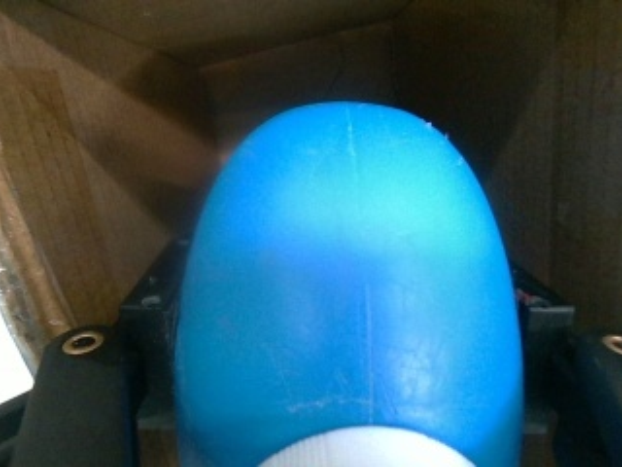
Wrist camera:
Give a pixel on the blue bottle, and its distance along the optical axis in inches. 348,263, 2.6 in
